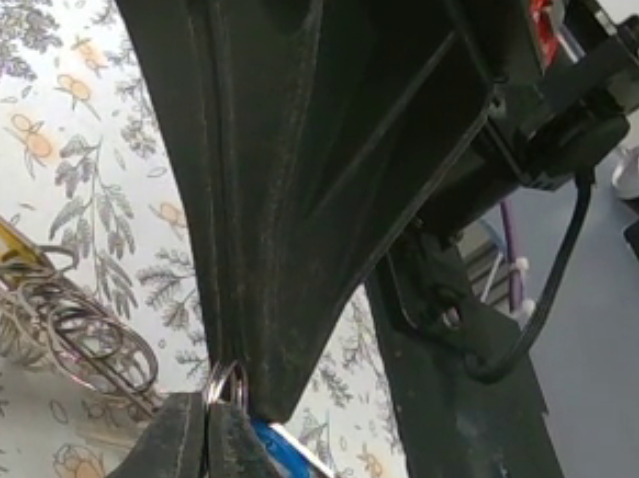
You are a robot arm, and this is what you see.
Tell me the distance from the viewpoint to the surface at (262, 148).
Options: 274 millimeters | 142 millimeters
142 millimeters
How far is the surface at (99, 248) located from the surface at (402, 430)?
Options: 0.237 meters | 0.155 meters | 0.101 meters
0.155 meters
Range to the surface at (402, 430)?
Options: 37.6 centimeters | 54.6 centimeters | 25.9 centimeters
37.6 centimeters
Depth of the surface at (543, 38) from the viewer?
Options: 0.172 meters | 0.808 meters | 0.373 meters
0.172 meters
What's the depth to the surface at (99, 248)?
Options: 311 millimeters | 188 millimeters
311 millimeters
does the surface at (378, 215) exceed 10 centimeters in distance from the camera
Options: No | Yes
Yes
